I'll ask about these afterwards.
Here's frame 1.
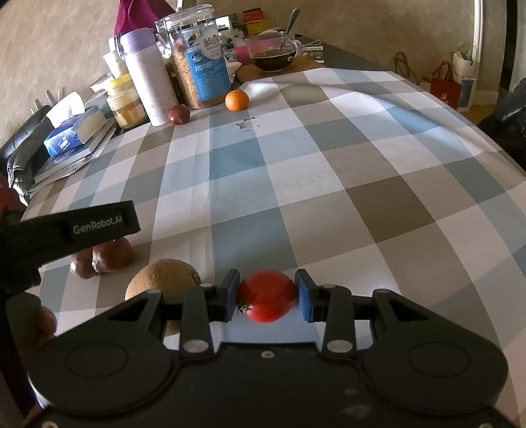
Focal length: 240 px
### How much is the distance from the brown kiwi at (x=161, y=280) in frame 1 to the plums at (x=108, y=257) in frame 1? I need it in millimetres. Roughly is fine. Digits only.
89

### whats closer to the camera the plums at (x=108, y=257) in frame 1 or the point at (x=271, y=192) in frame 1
plums at (x=108, y=257) in frame 1

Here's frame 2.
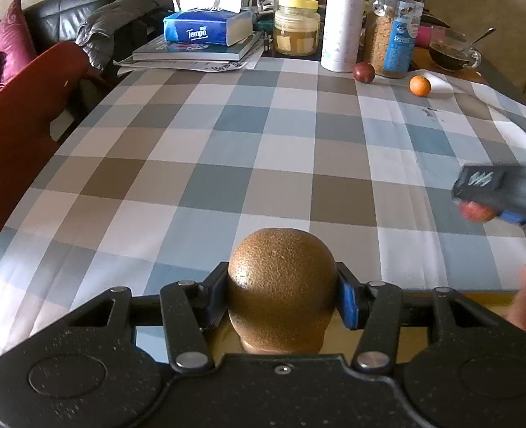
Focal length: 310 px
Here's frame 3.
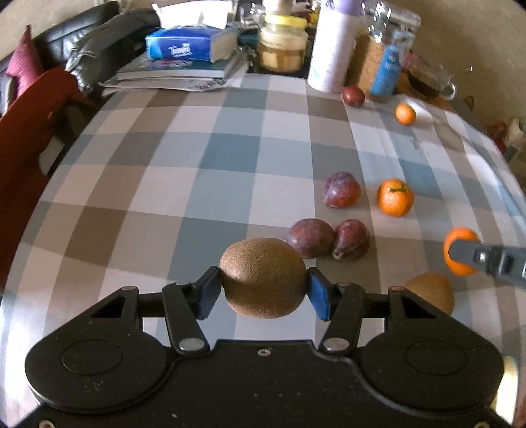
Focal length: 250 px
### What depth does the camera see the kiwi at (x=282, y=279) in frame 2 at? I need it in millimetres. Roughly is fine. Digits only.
116

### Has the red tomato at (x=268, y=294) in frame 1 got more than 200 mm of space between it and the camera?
no

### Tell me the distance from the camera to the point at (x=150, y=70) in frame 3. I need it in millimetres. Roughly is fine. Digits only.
375

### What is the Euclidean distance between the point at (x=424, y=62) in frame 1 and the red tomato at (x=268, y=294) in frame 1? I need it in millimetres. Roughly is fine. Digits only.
2168

